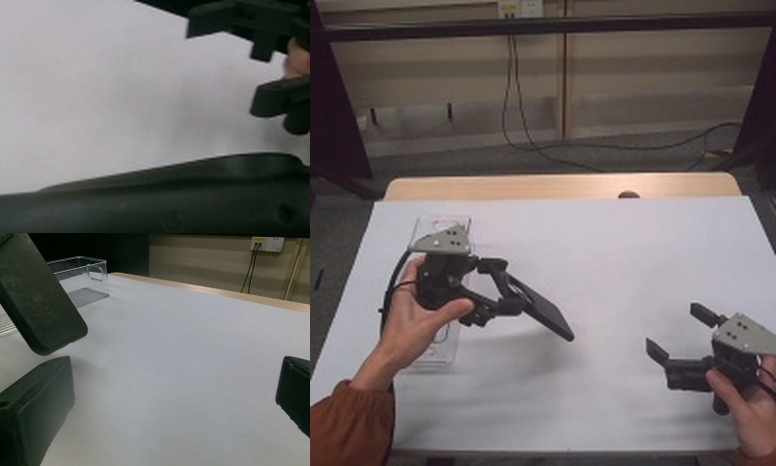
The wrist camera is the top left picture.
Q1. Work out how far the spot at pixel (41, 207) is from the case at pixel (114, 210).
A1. They're about 0.013 meters apart.

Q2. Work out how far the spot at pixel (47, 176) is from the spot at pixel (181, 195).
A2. They're about 0.238 meters apart.

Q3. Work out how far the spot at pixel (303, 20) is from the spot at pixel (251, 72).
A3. They're about 0.177 meters apart.

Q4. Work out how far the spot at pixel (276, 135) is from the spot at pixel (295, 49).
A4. They're about 0.109 meters apart.

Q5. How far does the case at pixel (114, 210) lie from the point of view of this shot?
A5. 0.072 meters from the camera.

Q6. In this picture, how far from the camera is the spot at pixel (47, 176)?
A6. Somewhere near 0.296 meters.

